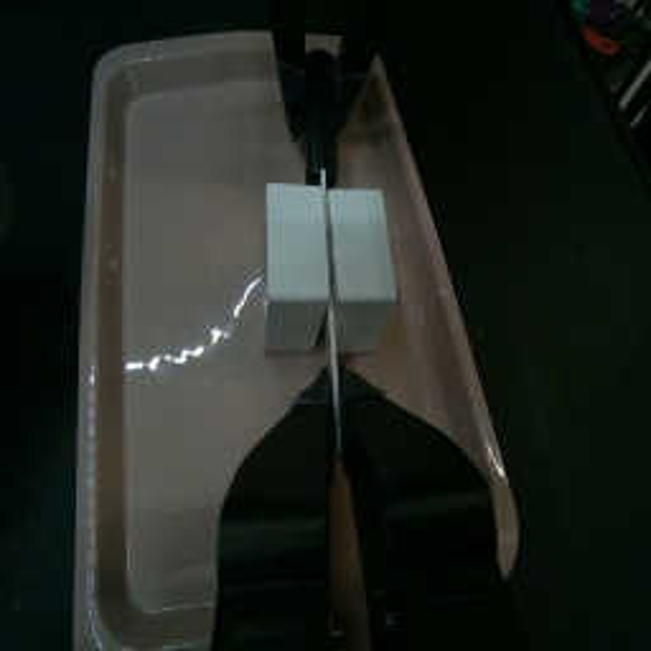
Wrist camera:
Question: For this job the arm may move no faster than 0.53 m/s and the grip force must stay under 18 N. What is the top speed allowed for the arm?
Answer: 0.53 m/s

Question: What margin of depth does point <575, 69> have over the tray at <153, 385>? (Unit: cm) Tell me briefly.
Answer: About 10.3 cm further away.

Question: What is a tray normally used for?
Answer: It is used for holding or carrying items.

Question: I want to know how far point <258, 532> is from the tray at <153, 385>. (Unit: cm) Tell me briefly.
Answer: Around 9.8 cm, point to point.

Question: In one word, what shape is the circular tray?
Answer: Rectangular

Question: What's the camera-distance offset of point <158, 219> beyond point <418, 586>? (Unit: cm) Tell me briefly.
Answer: Looks like 10.4 cm.

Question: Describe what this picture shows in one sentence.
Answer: A thin blade with a black handle, held by dark gripper jaws, passes between two halves of a white block on a pale tray.

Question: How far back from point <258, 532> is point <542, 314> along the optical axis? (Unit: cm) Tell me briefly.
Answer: Around 12.2 cm deeper.

